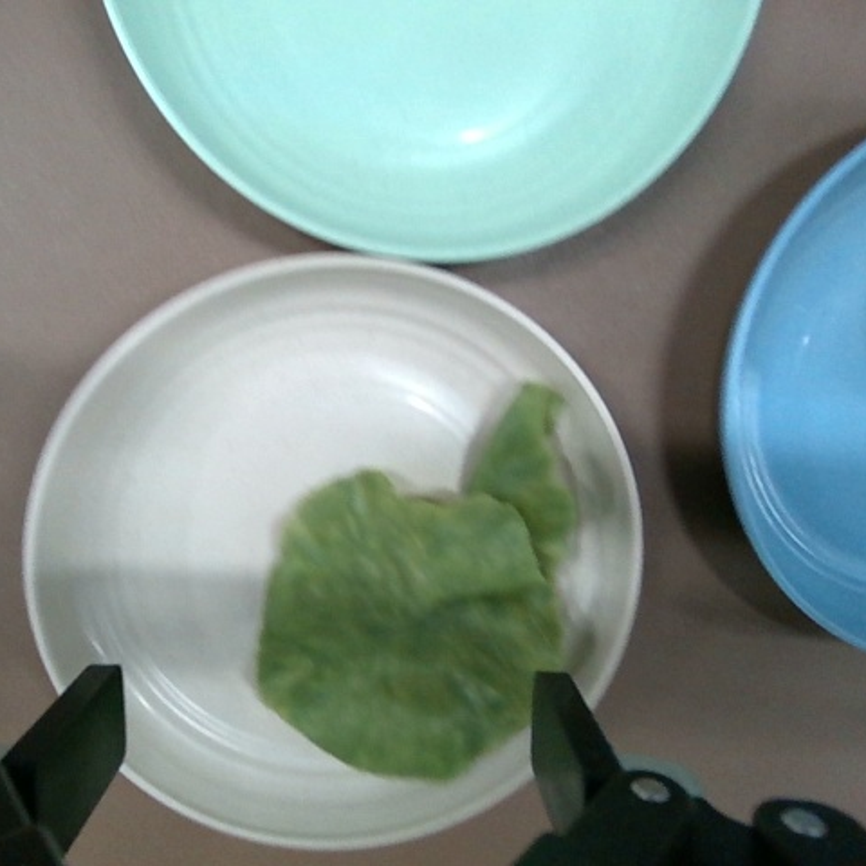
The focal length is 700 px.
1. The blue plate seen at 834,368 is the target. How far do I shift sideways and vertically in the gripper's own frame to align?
6.8 in right; 3.2 in up
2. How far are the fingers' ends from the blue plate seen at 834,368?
8.3 in
